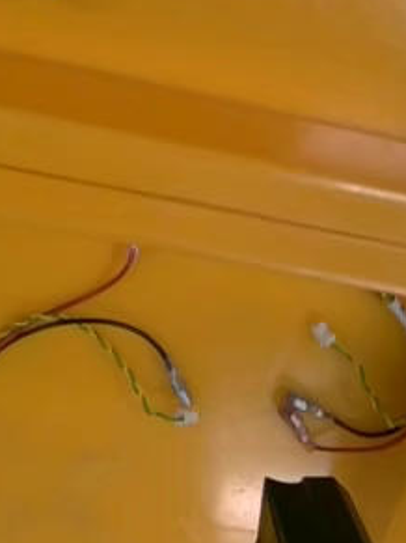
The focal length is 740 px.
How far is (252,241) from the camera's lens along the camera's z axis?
0.684ft

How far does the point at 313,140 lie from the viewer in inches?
9.47

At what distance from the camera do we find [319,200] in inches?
8.17

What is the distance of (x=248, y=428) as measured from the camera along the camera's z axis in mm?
312

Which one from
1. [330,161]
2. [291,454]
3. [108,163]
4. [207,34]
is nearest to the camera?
[108,163]

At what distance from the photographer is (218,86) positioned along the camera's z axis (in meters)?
0.252

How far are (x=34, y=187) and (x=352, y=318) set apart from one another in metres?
0.155

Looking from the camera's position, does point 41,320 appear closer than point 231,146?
No

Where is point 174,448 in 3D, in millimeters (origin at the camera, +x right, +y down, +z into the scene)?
(-12, 69, 309)

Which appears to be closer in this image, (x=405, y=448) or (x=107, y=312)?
(x=107, y=312)

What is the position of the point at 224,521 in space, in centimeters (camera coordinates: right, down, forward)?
(0.7, 10.1, 32.8)

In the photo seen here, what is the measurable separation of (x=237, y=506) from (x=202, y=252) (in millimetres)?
157

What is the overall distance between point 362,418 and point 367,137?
4.66 inches

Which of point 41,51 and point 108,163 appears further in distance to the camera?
point 41,51

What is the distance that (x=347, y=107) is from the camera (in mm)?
265

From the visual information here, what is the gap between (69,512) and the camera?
1.022 feet

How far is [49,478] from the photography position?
0.303m

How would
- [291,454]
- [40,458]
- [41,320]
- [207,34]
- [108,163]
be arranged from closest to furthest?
[108,163] → [207,34] → [41,320] → [40,458] → [291,454]

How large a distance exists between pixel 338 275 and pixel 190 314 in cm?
8.1

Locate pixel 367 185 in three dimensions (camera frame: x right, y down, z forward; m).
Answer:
(0.045, -0.024, 0.211)

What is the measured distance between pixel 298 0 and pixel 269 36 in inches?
0.60

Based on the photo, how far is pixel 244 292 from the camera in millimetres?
287
